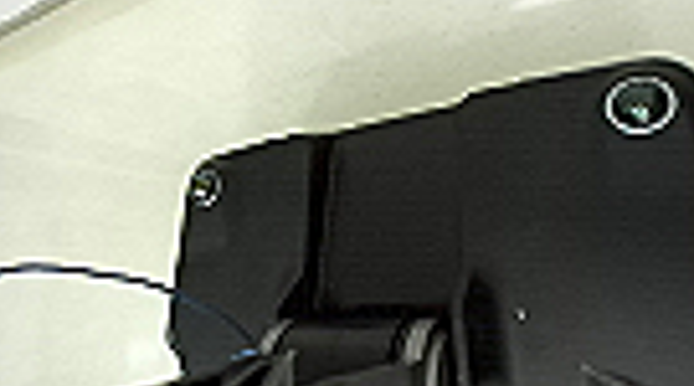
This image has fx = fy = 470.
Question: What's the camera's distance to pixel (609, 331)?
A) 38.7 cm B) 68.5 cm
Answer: A

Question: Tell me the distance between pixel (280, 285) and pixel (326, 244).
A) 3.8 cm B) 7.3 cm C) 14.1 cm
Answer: B

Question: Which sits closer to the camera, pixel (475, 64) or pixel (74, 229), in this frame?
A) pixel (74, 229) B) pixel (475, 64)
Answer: B

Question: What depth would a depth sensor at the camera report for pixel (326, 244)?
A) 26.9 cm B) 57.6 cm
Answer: B

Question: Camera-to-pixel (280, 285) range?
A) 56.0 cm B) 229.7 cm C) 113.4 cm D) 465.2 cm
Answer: A

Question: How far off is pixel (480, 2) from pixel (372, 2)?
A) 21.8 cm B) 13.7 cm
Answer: A

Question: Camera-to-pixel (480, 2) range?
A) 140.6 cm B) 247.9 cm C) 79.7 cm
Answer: C

